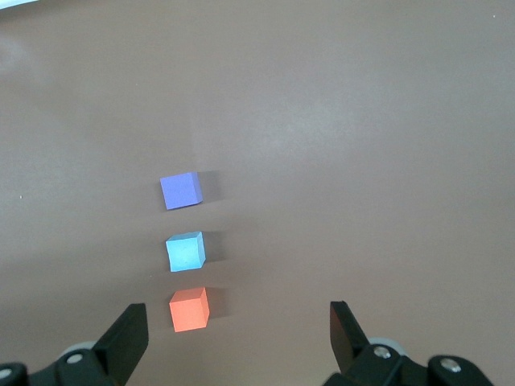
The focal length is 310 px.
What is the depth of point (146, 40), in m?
0.609
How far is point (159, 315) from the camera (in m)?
0.661
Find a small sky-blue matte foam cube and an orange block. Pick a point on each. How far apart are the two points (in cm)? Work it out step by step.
Small sky-blue matte foam cube: pixel (187, 253), depth ≈ 57.9 cm
Orange block: pixel (188, 303), depth ≈ 60.0 cm
Difference across the image ≈ 10.1 cm
Depth difference = 60.0 − 57.9 = 2.1 cm
Distance = √(difference across the image² + depth difference²) = √(10.1² + 2.1²) = 10.3 cm
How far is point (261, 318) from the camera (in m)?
0.663
